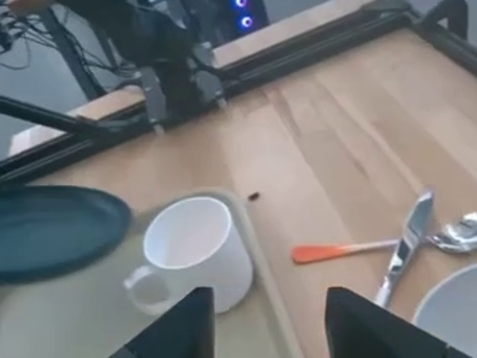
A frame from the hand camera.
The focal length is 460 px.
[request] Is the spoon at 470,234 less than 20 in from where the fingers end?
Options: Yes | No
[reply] Yes
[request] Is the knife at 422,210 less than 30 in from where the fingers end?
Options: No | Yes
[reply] Yes
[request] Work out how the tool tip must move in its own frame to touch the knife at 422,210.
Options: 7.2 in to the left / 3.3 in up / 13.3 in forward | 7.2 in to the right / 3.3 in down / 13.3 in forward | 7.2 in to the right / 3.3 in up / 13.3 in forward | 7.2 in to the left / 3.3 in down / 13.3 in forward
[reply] 7.2 in to the right / 3.3 in down / 13.3 in forward
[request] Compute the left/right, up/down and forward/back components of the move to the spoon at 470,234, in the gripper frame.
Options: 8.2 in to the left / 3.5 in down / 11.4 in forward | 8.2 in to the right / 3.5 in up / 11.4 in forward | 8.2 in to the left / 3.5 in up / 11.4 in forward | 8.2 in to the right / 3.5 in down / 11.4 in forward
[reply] 8.2 in to the right / 3.5 in down / 11.4 in forward
